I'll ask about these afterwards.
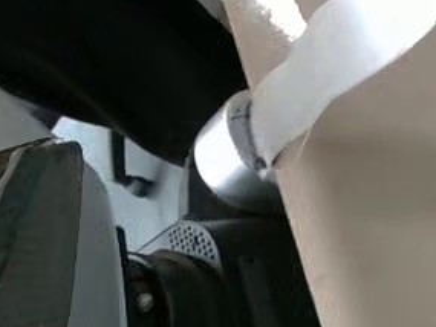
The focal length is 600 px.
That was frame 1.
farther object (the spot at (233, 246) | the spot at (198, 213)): spot at (198, 213)
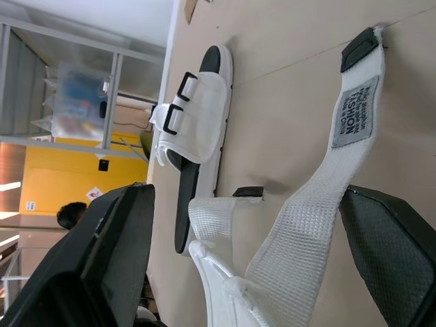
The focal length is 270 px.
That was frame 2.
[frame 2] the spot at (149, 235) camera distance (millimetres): 94
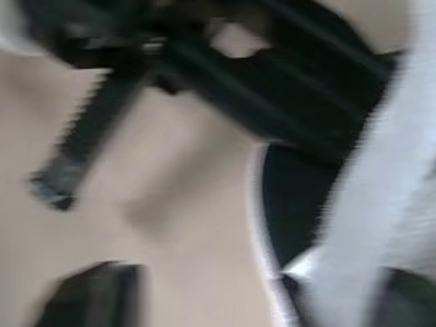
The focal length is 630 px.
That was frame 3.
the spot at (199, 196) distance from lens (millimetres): 189
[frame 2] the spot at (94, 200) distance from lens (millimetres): 74
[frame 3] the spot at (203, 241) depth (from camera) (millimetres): 183
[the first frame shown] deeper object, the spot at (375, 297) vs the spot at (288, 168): spot at (288, 168)
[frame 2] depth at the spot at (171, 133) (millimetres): 288
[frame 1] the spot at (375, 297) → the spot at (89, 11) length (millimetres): 705
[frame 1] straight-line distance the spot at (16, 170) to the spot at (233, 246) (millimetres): 283
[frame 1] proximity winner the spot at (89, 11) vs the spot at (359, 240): spot at (359, 240)
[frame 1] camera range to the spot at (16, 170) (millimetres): 79
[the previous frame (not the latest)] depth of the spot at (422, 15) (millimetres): 116
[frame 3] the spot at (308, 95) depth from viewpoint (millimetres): 139
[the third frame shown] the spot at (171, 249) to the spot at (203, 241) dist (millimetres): 10
